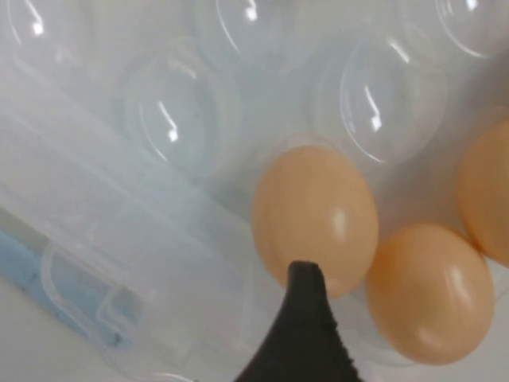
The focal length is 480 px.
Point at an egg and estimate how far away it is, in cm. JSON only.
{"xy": [316, 219], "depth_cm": 15.2}
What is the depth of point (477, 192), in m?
0.158
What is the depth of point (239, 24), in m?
0.181
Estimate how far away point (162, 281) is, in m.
0.217
